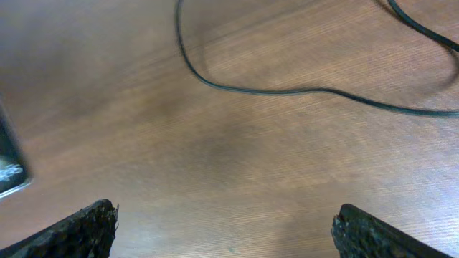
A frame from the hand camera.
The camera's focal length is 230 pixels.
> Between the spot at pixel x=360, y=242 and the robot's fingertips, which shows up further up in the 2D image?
the robot's fingertips
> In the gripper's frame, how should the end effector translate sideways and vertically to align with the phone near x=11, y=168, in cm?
16.0 cm to the left / 2.7 cm down
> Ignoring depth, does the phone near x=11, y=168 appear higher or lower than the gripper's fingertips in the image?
higher
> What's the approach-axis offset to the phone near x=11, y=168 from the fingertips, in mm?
70 mm
